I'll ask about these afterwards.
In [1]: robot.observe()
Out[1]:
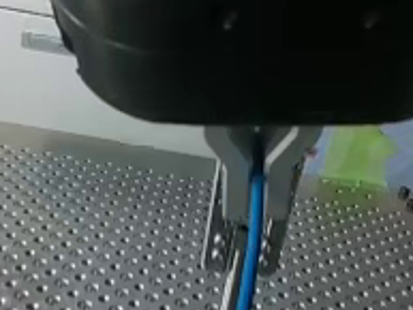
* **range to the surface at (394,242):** 0.561 m.
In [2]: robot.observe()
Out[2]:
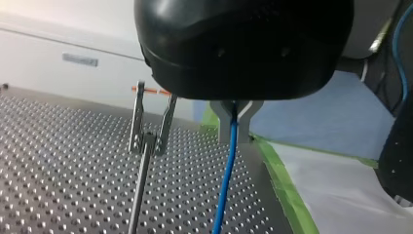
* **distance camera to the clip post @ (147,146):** 0.264 m.
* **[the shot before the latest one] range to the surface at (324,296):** 0.464 m.
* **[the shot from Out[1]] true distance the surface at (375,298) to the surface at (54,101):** 0.799 m.
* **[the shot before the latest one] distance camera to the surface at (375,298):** 0.468 m.
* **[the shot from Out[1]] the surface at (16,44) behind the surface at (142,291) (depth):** 0.683 m.
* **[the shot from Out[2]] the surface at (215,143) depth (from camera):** 0.597 m.
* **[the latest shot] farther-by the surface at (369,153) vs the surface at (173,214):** 0.438 m.
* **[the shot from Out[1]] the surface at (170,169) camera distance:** 0.632 m.
